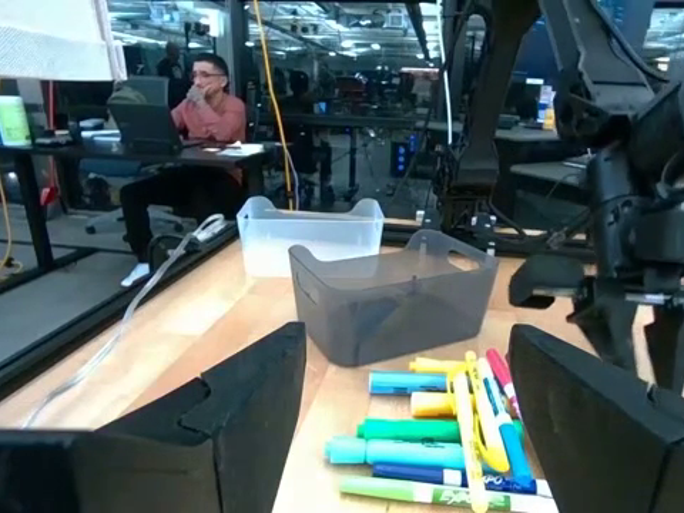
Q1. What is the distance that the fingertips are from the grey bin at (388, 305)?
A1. 30.8 cm

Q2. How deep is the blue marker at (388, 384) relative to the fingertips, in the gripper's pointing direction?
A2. 23.3 cm

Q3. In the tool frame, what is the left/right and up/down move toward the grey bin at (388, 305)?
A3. right 0.9 cm / down 12.4 cm

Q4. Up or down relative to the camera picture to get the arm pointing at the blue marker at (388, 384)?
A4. down

